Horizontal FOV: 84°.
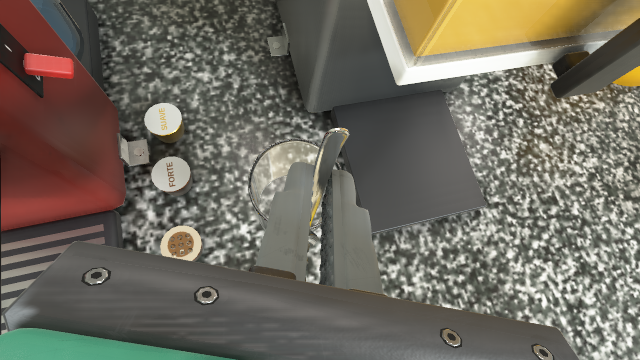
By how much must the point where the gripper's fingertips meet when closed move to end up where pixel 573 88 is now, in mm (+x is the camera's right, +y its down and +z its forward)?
(130, -49, 15)

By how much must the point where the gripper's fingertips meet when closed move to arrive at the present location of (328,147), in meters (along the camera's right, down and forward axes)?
(0.004, -0.015, -0.024)

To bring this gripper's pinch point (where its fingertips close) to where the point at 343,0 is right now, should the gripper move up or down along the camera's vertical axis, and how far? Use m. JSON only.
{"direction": "up", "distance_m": 0.130}

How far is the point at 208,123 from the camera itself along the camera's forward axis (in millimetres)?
393

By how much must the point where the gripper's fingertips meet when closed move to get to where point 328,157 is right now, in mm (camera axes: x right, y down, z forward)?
(4, -12, -17)

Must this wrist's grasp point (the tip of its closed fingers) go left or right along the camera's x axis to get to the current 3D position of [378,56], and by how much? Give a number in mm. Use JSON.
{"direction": "right", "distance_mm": 55}

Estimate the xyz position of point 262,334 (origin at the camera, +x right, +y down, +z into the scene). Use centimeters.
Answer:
(-1.0, 2.8, 6.4)

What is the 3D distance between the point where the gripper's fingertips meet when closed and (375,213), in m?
0.215

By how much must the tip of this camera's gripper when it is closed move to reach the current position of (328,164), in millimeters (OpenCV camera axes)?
(4, -9, -13)

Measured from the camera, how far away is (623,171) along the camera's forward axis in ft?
1.483

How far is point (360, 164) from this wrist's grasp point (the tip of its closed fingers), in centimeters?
22.4

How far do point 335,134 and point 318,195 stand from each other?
0.045 metres

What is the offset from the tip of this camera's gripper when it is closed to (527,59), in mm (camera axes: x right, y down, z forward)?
(109, -65, 20)

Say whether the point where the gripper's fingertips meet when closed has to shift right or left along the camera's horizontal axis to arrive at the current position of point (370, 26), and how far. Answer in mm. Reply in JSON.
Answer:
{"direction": "right", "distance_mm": 42}

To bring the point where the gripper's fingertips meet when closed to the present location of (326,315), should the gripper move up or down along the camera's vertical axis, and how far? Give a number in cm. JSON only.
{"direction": "down", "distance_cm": 2.5}

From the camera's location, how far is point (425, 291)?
0.369 m

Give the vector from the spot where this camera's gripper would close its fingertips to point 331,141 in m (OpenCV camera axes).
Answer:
(0.005, -0.017, -0.028)

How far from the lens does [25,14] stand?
0.224 m
